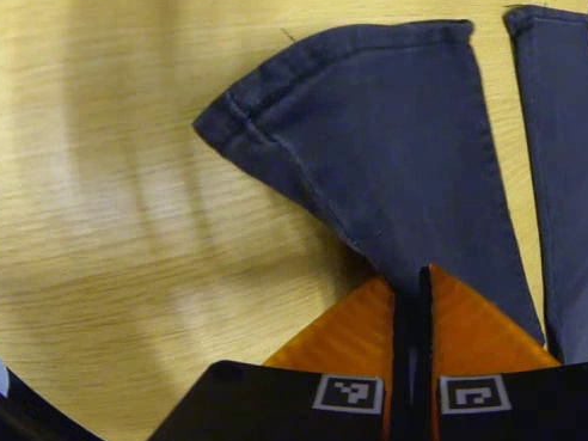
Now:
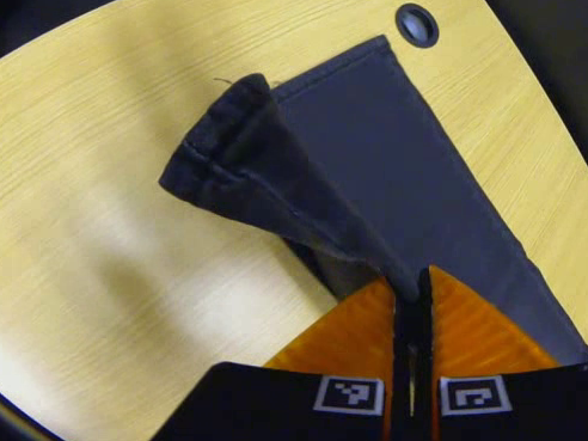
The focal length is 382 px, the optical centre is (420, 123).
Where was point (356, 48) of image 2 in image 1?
[575, 16]
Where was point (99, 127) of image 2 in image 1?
out of view
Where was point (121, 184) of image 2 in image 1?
[429, 5]
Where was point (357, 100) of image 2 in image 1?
[572, 51]
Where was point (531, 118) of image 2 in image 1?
out of view
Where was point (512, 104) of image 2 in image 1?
out of view
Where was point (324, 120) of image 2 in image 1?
[557, 51]
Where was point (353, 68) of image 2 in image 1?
[573, 28]
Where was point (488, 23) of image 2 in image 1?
out of view
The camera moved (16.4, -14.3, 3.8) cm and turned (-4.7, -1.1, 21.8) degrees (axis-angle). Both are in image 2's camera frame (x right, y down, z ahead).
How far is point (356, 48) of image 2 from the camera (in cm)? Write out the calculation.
Match in image 1: (575, 16)
Lens distortion: too large to triangulate
Estimated depth ≈ 32.4 cm
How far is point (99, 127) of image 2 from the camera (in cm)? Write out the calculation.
Match in image 1: out of view, so can't triangulate
Estimated depth ≈ 18.4 cm
